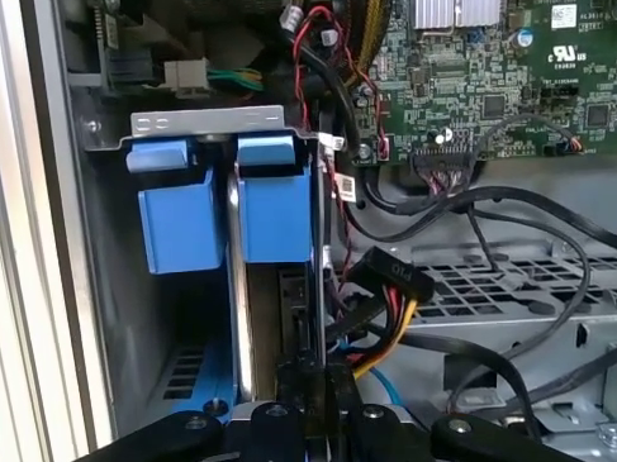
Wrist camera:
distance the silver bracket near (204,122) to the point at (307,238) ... 4.6 centimetres.
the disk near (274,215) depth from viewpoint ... 15.1 centimetres.
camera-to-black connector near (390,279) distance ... 15.8 centimetres.
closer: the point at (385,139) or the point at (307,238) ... The point at (307,238).
